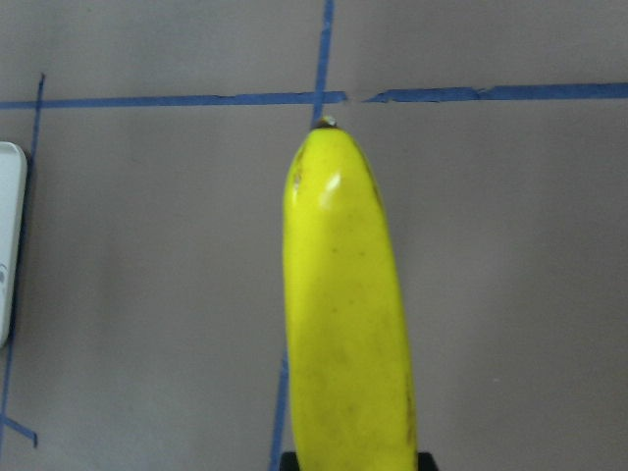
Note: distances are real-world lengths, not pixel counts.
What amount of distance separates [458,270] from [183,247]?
26.3 cm

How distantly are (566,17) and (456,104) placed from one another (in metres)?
0.087

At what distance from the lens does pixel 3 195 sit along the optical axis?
597 millimetres

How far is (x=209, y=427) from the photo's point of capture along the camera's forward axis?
421mm

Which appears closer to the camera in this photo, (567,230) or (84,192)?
(567,230)

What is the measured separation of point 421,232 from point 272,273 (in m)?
0.136

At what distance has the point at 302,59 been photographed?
39.6 centimetres

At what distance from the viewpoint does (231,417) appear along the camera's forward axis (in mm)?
411

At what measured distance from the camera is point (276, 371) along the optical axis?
39.1 cm

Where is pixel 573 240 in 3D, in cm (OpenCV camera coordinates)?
(16.7, 0.4, 29.4)

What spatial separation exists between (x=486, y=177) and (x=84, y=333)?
1.480ft

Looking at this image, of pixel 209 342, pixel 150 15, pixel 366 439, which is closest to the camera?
pixel 366 439

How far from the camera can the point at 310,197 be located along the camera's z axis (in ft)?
0.418

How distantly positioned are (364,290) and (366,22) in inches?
12.30

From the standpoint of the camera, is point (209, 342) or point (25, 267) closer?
point (209, 342)

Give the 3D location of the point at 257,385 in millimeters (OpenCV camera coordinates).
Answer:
(-51, 133, 399)

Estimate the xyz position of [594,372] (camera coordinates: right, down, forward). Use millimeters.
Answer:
(175, 87, 284)

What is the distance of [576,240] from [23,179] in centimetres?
60.9

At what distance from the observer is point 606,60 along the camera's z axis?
29.0cm

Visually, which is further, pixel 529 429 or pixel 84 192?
pixel 84 192

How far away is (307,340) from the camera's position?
123 millimetres

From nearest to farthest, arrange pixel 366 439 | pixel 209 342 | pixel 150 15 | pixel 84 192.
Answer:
pixel 366 439, pixel 209 342, pixel 150 15, pixel 84 192

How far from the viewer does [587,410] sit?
11.21 inches
